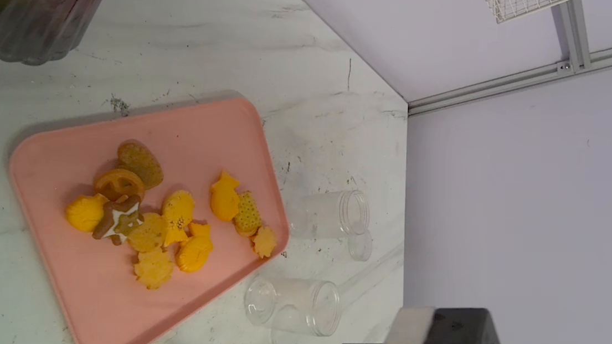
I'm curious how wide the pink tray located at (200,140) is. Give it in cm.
30.3

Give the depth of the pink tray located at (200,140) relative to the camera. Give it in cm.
48.2

